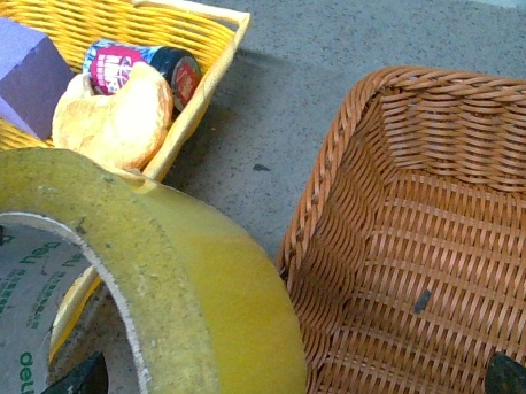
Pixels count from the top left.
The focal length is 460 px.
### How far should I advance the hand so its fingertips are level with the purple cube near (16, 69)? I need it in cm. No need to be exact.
28

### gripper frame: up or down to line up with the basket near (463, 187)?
down

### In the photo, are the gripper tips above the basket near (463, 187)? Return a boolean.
false

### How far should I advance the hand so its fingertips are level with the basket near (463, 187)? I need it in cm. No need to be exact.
20

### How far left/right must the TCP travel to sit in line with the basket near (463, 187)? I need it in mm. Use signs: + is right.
128

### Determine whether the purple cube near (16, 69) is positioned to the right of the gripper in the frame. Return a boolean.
false

